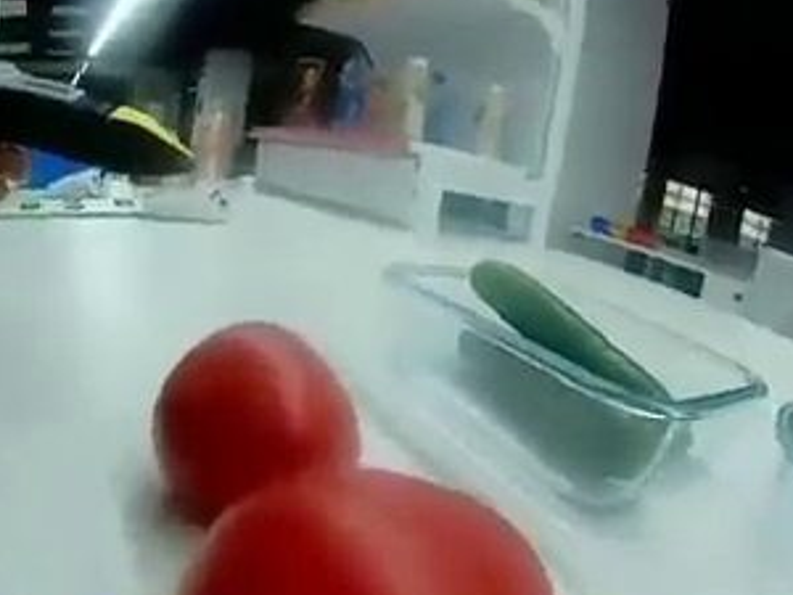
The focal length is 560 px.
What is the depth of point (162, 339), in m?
0.320
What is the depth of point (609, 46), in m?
2.609
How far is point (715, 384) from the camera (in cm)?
24.9
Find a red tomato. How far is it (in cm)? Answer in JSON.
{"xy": [255, 408], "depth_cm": 15.3}
